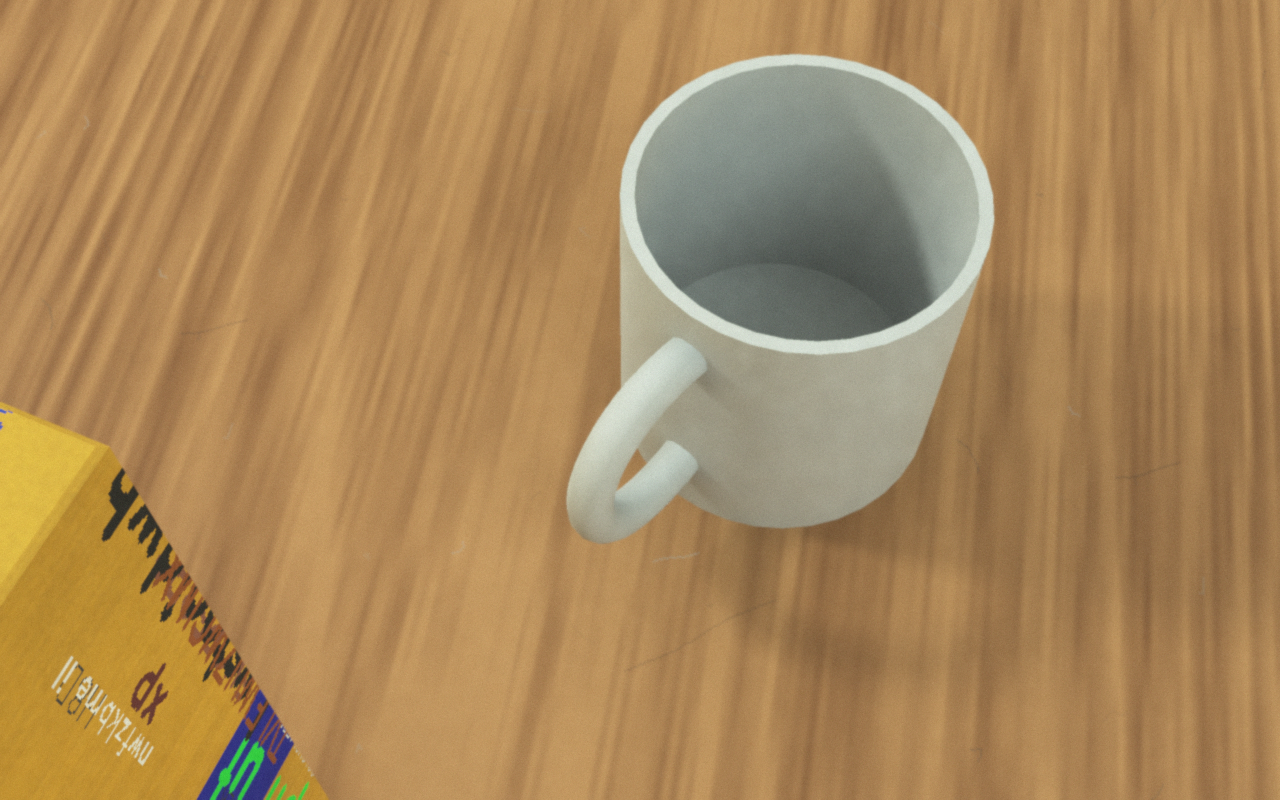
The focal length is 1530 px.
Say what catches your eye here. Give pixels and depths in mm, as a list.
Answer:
- mug (790, 253): 398 mm

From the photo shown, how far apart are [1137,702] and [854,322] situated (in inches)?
4.54

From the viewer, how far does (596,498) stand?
1.023ft

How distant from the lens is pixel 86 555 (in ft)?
0.514

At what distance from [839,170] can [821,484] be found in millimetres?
76

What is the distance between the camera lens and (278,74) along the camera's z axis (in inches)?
17.28

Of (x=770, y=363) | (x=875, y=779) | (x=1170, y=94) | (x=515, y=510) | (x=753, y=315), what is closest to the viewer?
(x=770, y=363)

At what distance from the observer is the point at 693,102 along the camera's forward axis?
33.5 centimetres

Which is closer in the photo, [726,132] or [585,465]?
[585,465]

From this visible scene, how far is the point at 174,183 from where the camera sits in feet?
1.375

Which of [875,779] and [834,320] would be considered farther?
[834,320]

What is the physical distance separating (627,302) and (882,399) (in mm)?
59

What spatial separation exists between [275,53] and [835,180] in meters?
0.176

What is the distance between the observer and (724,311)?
0.395 metres

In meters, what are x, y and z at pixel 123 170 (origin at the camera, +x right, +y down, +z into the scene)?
(-0.142, -0.063, 0.421)

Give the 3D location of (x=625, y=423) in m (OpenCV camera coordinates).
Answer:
(-0.003, 0.005, 0.305)

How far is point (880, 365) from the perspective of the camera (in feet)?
1.010

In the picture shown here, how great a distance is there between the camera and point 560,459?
37.8cm
